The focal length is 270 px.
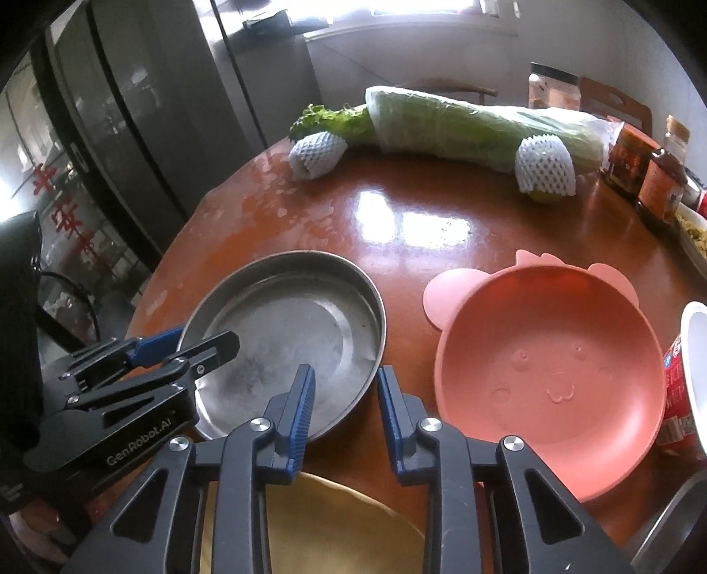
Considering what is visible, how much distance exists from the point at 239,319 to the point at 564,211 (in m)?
0.306

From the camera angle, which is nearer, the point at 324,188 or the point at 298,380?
the point at 298,380

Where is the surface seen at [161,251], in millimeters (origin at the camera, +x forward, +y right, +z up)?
(1261, -1058, 284)

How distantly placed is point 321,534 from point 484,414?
102mm

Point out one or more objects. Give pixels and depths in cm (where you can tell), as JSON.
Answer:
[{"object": "yellow plate", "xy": [318, 521], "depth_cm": 9.7}, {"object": "round metal plate", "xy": [287, 327], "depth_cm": 16.8}, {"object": "red-and-white tub", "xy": [689, 380]}, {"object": "dark fridge", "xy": [146, 133], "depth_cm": 62.7}, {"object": "wrapped cabbage", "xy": [464, 128], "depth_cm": 21.7}]

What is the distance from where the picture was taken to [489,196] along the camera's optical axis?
222mm

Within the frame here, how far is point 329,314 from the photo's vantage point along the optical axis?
0.552 ft

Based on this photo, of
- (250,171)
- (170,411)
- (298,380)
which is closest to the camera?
(170,411)

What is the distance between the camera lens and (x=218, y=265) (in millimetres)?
234

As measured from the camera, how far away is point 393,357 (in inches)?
5.98

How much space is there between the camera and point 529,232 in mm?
188

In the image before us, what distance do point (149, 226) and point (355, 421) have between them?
1.475 m

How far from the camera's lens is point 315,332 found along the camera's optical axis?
0.163 meters

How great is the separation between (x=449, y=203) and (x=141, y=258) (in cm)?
174.8

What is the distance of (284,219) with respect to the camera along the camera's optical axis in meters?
0.256

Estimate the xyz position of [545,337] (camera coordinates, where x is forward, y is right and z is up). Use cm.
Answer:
(13.1, 11.7, -2.1)

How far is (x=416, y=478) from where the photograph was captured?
0.065m

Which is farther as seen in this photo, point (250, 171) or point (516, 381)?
point (250, 171)
